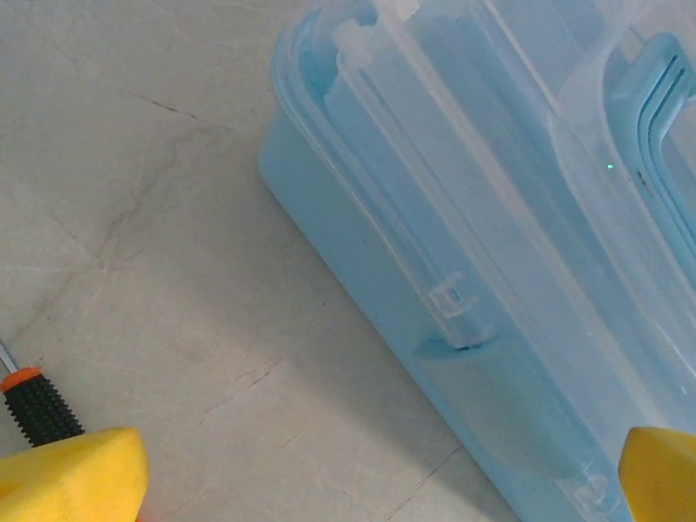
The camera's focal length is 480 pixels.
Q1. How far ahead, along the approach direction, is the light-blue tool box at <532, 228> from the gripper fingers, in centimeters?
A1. 6.4 centimeters

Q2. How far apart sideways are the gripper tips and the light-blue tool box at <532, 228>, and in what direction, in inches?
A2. right by 1.8 inches

